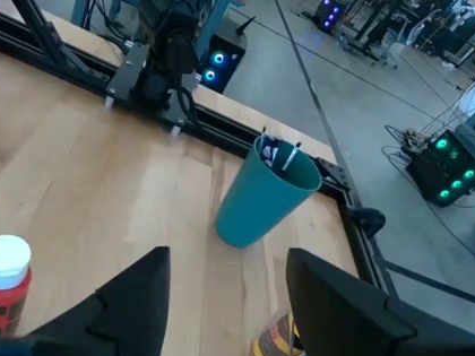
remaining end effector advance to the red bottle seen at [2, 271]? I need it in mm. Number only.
87
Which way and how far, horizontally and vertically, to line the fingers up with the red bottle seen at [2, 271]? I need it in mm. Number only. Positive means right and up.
[-124, -57]
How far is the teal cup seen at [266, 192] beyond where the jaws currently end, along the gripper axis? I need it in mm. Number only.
266
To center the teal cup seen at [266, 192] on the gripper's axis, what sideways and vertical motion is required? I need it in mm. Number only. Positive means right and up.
[+59, -72]
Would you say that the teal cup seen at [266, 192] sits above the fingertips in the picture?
yes
